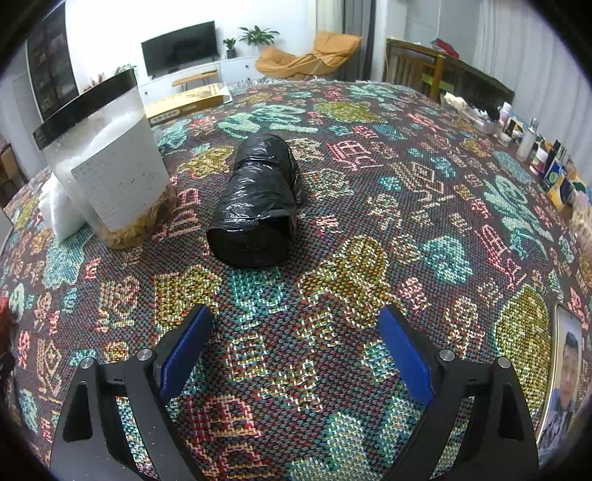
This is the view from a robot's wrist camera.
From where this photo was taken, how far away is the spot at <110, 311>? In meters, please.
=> 0.12 meters.
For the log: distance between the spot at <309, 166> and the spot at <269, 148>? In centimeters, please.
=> 6 centimeters.
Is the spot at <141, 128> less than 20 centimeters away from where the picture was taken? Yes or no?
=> Yes.
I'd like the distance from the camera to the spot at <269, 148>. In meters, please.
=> 0.15 meters.
